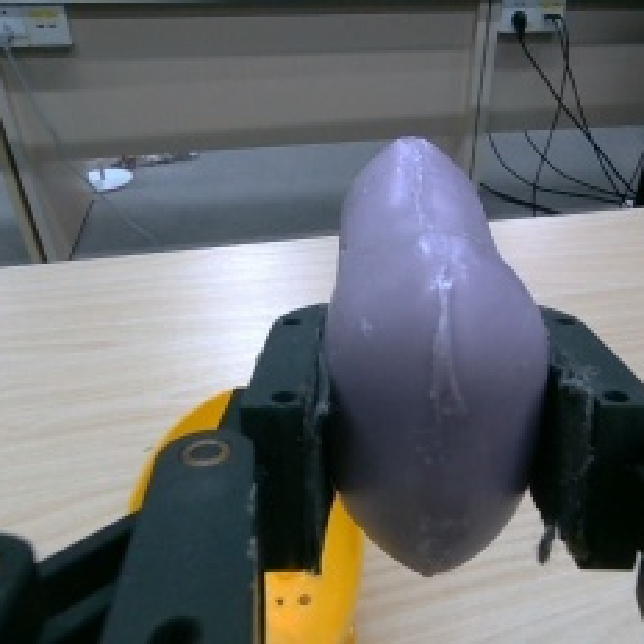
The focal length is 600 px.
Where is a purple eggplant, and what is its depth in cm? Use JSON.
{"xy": [434, 353], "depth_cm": 7.3}
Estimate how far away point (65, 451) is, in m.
0.28
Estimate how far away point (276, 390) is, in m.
0.08
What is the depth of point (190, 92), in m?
1.65
